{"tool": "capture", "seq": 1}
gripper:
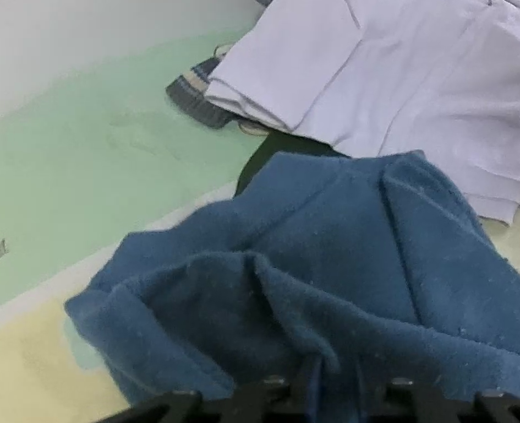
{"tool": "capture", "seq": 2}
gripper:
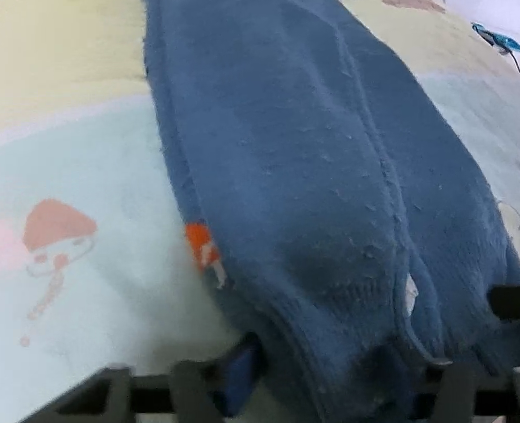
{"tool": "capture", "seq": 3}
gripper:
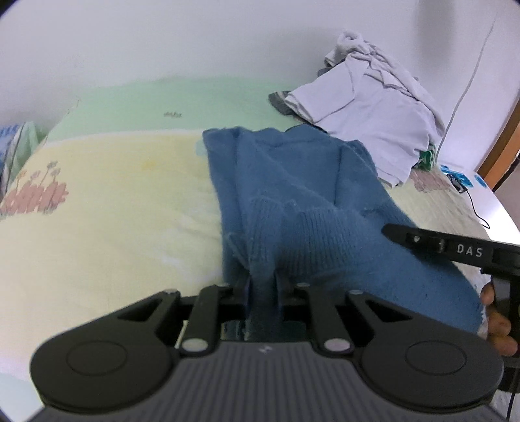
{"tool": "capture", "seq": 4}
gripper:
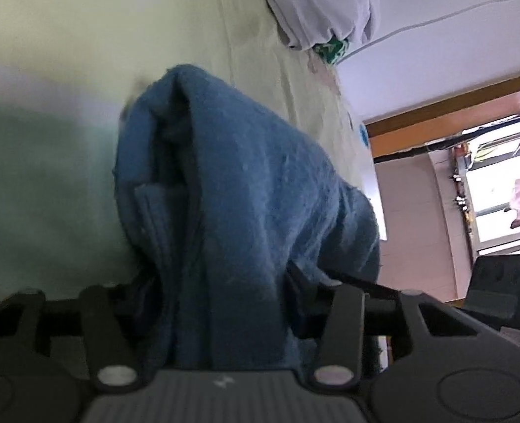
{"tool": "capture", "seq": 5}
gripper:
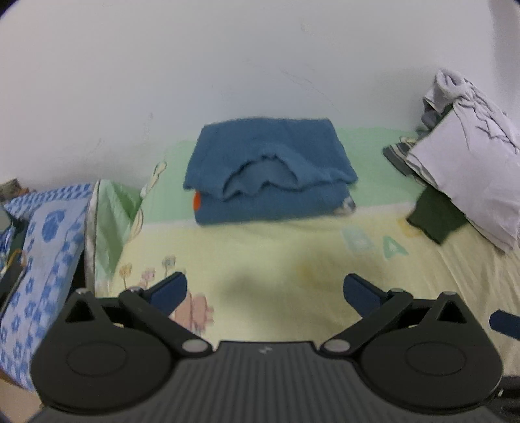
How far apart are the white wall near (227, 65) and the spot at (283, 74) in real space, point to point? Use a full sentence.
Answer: The direct distance between the white wall near (227, 65) and the spot at (283, 74) works out to 10.2 cm.
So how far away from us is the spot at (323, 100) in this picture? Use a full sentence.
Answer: From where the picture was taken, the spot at (323, 100) is about 42.8 cm away.
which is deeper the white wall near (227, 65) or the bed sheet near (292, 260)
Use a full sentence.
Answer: In terms of distance to the camera, between the white wall near (227, 65) and the bed sheet near (292, 260) the larger belongs to the white wall.
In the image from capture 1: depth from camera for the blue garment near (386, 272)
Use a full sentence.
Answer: The camera is separated from the blue garment near (386, 272) by 19.9 cm.
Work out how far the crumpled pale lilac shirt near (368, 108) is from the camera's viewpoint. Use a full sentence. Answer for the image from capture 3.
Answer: The distance between the camera and the crumpled pale lilac shirt near (368, 108) comes out to 36.9 cm.
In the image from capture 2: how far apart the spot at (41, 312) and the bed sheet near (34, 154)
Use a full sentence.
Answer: The spot at (41, 312) and the bed sheet near (34, 154) are 10.6 cm apart.
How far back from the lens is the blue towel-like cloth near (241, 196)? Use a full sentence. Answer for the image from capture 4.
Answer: The blue towel-like cloth near (241, 196) sits 12.2 cm from the camera.
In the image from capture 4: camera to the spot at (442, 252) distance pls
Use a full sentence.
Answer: The spot at (442, 252) sits 246.2 cm from the camera.
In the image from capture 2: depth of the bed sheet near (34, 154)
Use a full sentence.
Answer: The range from the camera to the bed sheet near (34, 154) is 21.4 cm.
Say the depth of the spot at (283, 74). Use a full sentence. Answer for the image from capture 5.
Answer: The depth of the spot at (283, 74) is 38.7 cm.
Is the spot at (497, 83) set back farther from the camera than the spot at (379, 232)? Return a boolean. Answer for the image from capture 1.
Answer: True
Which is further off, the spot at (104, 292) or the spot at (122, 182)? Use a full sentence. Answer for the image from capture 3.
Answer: Of the spot at (104, 292) and the spot at (122, 182), the camera is farther from the spot at (122, 182).
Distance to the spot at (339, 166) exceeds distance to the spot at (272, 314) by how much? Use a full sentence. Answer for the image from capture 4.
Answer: From the camera, the spot at (339, 166) is more distant than the spot at (272, 314) by 35.5 cm.
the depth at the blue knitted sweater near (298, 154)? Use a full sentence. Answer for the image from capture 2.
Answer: Measured from the camera, the blue knitted sweater near (298, 154) is 20.7 cm away.
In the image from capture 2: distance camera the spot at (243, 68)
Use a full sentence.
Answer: The camera sees the spot at (243, 68) at a depth of 25.2 cm.
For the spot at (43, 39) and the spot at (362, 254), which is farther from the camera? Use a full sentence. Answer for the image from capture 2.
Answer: Between the spot at (43, 39) and the spot at (362, 254), the greater distance from the camera belongs to the spot at (43, 39).
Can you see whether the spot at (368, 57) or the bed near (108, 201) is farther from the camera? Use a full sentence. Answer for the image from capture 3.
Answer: Of the spot at (368, 57) and the bed near (108, 201), the one with the larger depth is the spot at (368, 57).
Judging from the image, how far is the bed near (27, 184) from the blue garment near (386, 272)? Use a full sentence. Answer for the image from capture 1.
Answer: The estimated distance from the blue garment near (386, 272) to the bed near (27, 184) is 27.0 cm.
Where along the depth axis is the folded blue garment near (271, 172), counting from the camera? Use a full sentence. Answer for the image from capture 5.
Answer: The folded blue garment near (271, 172) has a depth from the camera of 28.5 cm.
